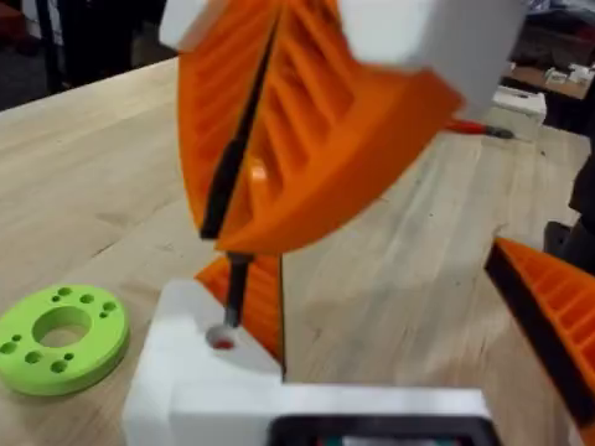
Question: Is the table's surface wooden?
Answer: Yes, it's light wood.

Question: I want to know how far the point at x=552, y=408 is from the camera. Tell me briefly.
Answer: About 34.1 centimetres from the camera.

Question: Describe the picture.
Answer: Orange ribbed gripper fingers and white parts are seen close up over a light wooden table, with a dark, thin tool between two of the fingers and a lime-green disc with holes to the left.

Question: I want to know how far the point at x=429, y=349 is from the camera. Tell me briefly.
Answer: Estimated at 37.1 centimetres.

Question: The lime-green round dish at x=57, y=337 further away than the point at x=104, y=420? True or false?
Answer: True.

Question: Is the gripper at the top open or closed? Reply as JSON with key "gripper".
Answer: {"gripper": "closed"}

